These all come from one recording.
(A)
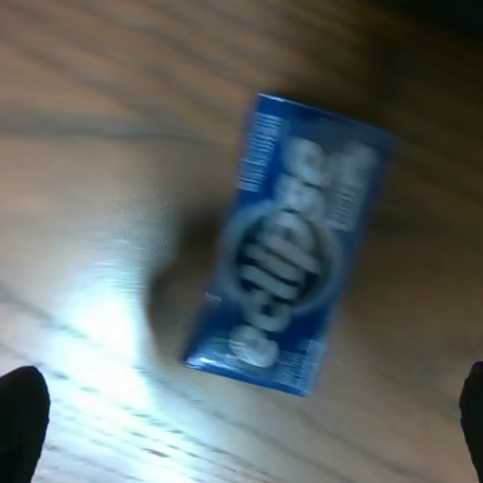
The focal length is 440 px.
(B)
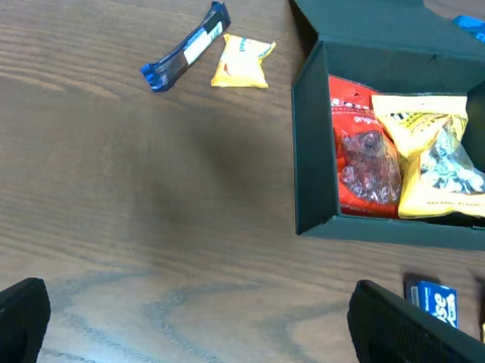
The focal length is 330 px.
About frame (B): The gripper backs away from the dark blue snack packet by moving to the right.
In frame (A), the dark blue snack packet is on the right.
